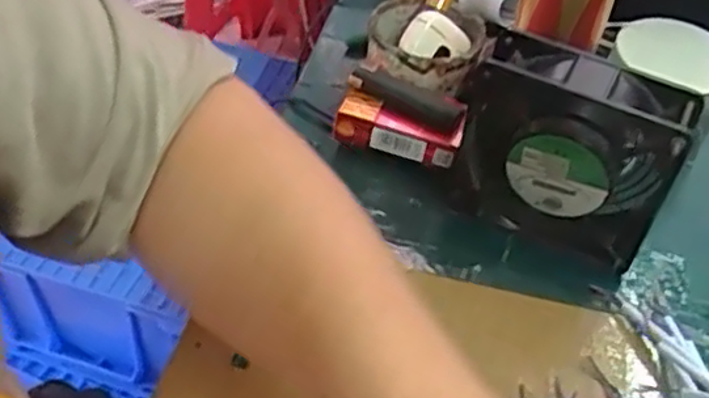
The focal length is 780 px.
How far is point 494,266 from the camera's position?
50.5 cm

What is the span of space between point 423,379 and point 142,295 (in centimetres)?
59.6

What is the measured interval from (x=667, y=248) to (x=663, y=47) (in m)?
0.144

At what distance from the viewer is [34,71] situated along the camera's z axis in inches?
11.47

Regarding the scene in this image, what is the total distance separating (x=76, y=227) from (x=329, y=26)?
321 mm

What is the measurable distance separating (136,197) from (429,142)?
8.35 inches

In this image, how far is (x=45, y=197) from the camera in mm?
328

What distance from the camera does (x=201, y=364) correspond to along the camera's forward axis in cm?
41.9

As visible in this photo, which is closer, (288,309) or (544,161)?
(288,309)

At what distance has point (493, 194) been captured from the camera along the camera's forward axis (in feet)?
1.586

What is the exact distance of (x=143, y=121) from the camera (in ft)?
1.105

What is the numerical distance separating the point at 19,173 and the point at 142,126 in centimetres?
5.3

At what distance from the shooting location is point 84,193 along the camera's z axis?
33.9 cm

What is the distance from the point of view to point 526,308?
451 millimetres

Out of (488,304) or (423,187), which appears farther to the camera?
(423,187)

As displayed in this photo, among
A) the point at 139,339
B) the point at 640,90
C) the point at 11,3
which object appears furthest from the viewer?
the point at 139,339

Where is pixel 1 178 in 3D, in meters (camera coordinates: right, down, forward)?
(-0.135, -0.008, 0.305)

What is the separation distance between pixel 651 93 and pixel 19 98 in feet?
1.018

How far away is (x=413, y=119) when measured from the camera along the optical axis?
50.7 cm

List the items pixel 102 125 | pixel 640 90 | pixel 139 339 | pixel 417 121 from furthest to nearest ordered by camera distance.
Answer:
pixel 139 339 → pixel 417 121 → pixel 640 90 → pixel 102 125

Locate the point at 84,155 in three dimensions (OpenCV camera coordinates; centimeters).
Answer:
(-11.3, -1.8, 33.1)

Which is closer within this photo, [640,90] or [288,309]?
[288,309]

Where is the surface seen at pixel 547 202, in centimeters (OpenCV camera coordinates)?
(11.4, 0.2, 45.7)
